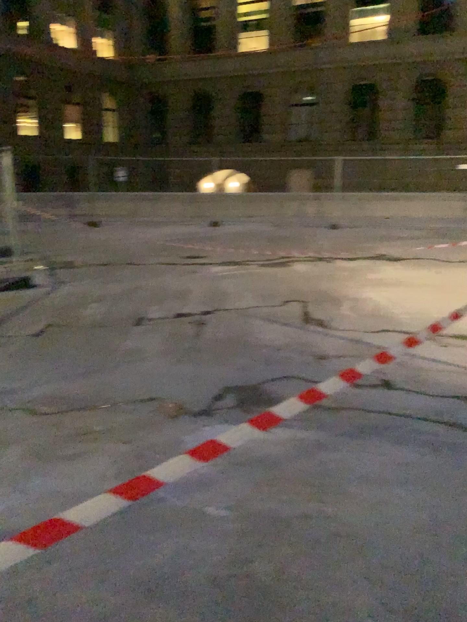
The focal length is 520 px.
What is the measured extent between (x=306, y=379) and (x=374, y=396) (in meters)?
0.62

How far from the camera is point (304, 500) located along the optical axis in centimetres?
258

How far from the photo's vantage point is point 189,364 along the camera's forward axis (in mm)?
4418

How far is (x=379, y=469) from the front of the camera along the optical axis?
2.84 meters

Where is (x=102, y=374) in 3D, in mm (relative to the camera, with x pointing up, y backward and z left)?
(-577, -4250, 1073)

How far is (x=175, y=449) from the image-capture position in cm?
307

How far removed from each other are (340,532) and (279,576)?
0.40 m

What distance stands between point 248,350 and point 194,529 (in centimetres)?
247

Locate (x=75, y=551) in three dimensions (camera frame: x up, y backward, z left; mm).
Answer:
(-1088, -2268, 690)

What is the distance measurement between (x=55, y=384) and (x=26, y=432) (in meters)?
0.80

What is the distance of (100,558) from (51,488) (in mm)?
633

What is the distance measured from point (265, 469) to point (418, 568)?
95 cm

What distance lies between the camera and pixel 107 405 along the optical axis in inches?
145

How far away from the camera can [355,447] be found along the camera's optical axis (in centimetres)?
306

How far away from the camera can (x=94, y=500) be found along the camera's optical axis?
1042 millimetres

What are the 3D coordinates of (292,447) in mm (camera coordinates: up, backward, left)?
(-850, -3068, -353)

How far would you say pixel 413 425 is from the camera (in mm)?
3307

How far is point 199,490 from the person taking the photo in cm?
270
